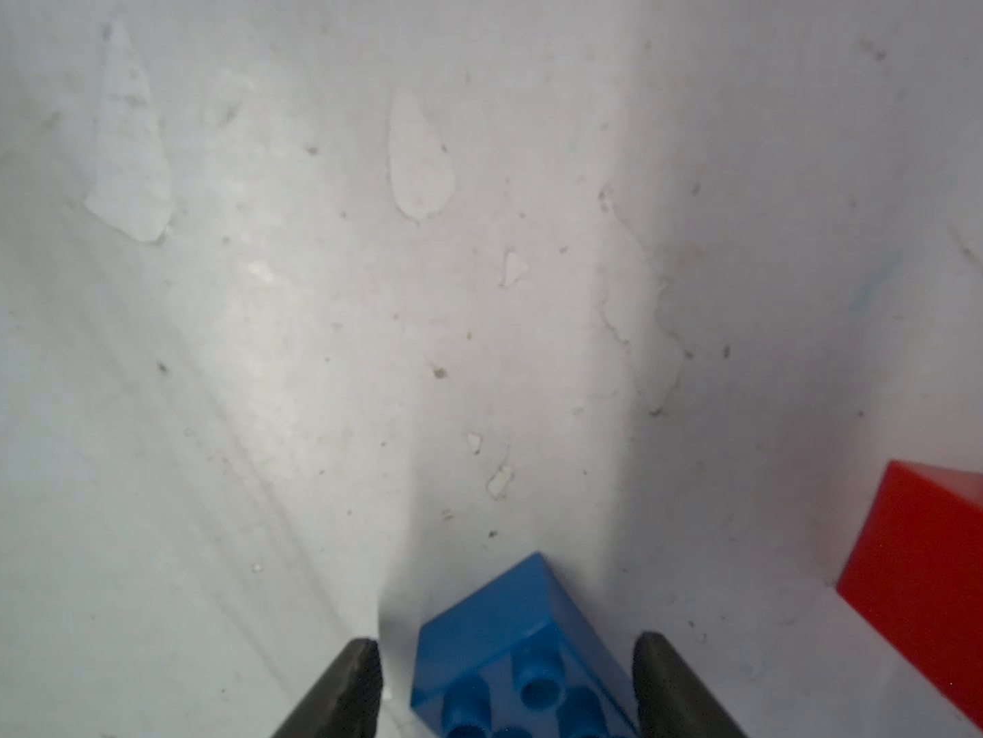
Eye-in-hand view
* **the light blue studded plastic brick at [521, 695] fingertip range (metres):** 0.013
